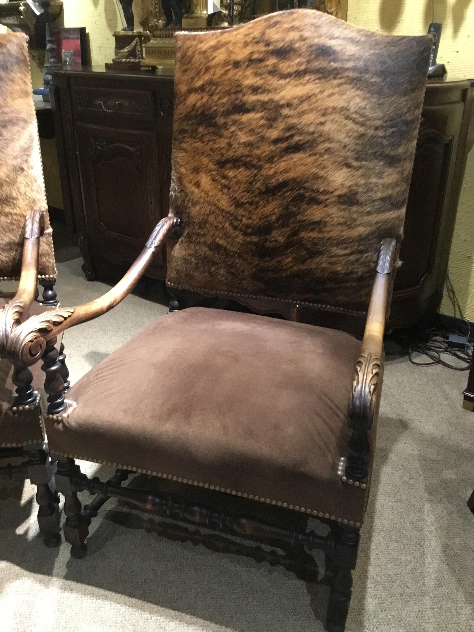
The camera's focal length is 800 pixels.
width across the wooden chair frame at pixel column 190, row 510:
0.66 metres
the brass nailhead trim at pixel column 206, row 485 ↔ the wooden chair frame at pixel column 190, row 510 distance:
0.11 metres
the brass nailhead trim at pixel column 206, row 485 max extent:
0.59 metres
